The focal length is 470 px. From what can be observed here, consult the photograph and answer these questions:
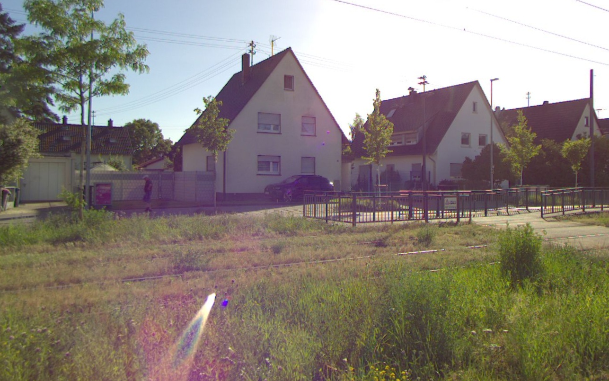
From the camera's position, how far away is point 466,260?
23.6 ft

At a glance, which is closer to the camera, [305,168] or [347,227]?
[347,227]

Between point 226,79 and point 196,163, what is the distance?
28.8ft

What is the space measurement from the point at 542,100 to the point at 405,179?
2778cm

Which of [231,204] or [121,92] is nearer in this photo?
[121,92]

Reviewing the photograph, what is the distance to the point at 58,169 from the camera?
28.5 metres

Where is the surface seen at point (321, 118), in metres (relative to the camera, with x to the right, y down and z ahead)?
(1.17, -4.89, 32.66)

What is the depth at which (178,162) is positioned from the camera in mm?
40042

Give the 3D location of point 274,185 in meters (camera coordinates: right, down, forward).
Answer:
(-1.77, -0.30, 27.86)

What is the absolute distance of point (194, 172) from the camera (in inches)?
1189

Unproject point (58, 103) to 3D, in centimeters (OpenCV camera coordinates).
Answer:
(-665, -225, 1252)

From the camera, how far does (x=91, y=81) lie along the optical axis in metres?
12.0

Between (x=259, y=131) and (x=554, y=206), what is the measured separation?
17921mm

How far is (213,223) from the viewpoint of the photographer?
11.4m

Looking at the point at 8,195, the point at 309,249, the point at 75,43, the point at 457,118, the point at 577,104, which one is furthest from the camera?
the point at 577,104

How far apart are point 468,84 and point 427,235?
33768 mm

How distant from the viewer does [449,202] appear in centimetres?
1551

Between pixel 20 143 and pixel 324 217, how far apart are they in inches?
538

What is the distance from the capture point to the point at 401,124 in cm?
4229

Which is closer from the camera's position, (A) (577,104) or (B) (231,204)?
(B) (231,204)

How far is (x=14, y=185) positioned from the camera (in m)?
23.4

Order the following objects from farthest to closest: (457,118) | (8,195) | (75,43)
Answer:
(457,118) > (8,195) > (75,43)

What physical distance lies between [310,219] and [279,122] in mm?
17522
